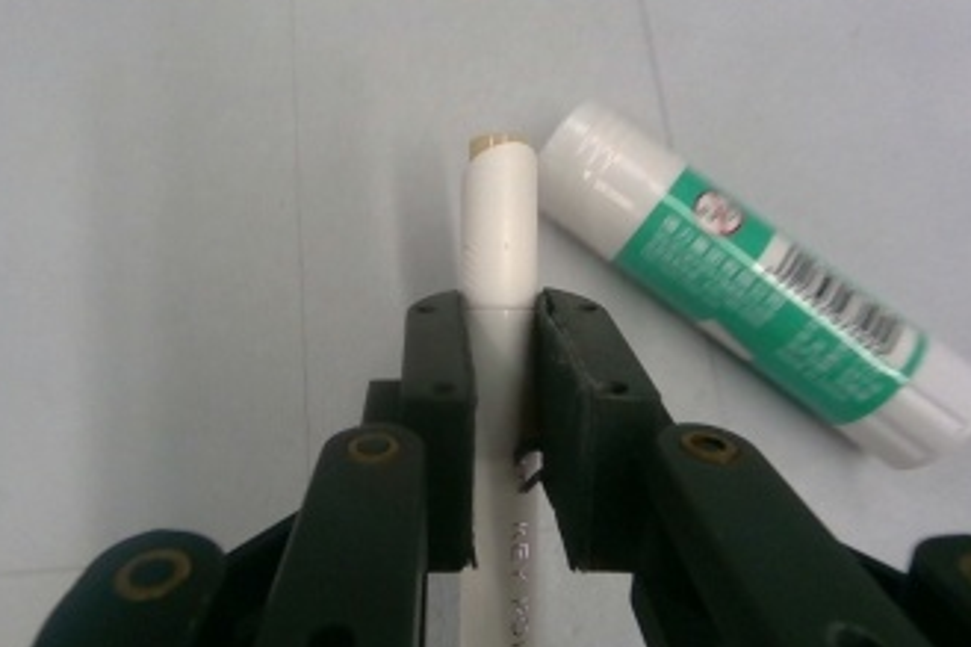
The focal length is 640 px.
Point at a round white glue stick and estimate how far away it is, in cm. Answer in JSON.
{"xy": [768, 285], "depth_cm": 12.5}
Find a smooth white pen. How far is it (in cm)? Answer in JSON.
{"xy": [500, 237], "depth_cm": 9.6}
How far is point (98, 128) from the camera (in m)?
0.162
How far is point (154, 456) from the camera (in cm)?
14.4
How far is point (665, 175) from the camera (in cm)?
13.0
